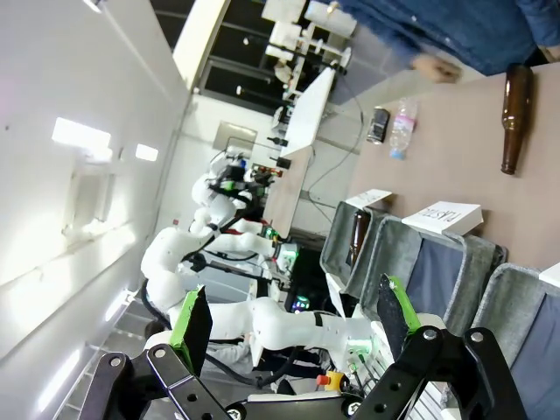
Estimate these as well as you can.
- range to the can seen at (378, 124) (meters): 0.8
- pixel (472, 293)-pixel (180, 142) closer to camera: pixel (472, 293)
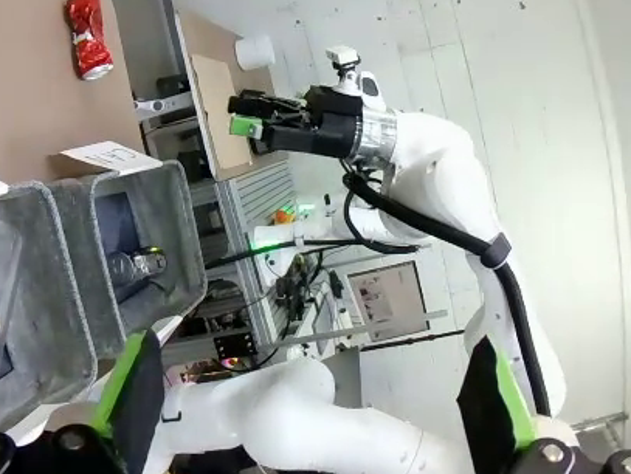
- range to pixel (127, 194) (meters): 0.8
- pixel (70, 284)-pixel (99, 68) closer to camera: pixel (70, 284)
